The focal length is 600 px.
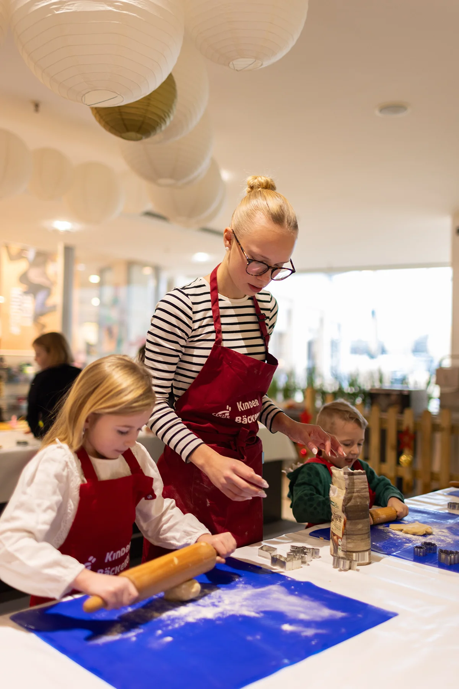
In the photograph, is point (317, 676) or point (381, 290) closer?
point (317, 676)

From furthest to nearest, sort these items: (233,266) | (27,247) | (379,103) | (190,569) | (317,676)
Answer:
(27,247), (379,103), (233,266), (190,569), (317,676)

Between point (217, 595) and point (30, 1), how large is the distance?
1611 mm

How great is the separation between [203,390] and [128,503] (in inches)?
13.5

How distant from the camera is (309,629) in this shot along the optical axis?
0.98 meters

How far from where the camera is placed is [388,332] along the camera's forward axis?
9.20 m

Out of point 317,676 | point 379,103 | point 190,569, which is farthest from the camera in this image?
point 379,103

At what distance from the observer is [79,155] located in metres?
4.79

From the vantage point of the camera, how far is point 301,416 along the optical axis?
251 inches

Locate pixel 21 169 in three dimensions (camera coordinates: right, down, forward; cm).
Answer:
(-118, -99, 339)

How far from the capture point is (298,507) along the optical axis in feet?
5.62

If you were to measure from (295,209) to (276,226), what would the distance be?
191 inches

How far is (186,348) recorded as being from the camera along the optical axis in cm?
146

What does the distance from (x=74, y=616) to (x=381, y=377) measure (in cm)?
665

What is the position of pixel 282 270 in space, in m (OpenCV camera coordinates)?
(0.13, -0.18, 1.45)

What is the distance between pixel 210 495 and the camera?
147 centimetres

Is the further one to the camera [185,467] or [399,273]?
[399,273]

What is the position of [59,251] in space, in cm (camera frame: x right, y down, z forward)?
(-230, -126, 810)

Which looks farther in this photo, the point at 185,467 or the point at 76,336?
the point at 76,336

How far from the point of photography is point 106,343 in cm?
911

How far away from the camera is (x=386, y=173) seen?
493 centimetres

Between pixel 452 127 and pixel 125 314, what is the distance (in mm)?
6205

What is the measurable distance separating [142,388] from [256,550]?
0.51 metres
